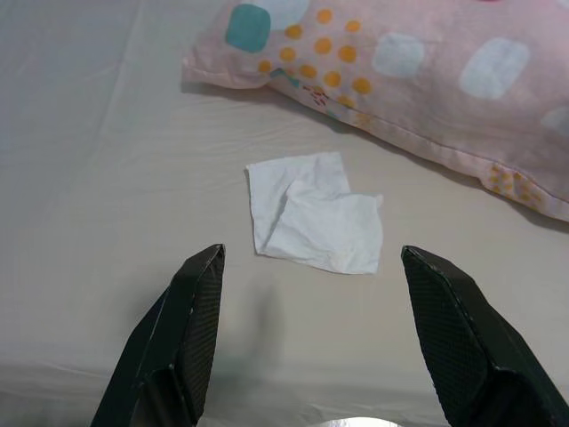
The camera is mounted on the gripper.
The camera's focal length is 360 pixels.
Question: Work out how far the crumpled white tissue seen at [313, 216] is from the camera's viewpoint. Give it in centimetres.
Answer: Roughly 32.3 centimeters.

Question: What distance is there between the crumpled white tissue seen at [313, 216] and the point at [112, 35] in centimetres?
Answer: About 42.8 centimeters apart.

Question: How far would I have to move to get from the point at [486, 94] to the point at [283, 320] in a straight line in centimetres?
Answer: roughly 23.9 centimeters

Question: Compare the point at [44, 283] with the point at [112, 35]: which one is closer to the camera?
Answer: It looks like the point at [44, 283] is nearer.

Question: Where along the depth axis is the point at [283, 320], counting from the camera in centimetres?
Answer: Roughly 30.3 centimeters from the viewpoint.

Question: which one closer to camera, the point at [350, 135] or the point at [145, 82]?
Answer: The point at [350, 135] sits closer.

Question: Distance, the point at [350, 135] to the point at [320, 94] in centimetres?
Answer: The distance is about 5.4 centimeters.

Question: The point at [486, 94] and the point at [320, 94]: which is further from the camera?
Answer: the point at [320, 94]

